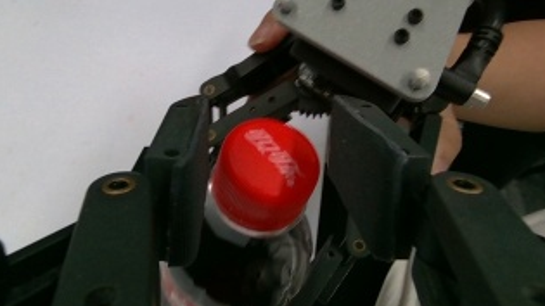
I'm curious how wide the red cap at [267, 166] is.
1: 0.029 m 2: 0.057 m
1: 0.029 m
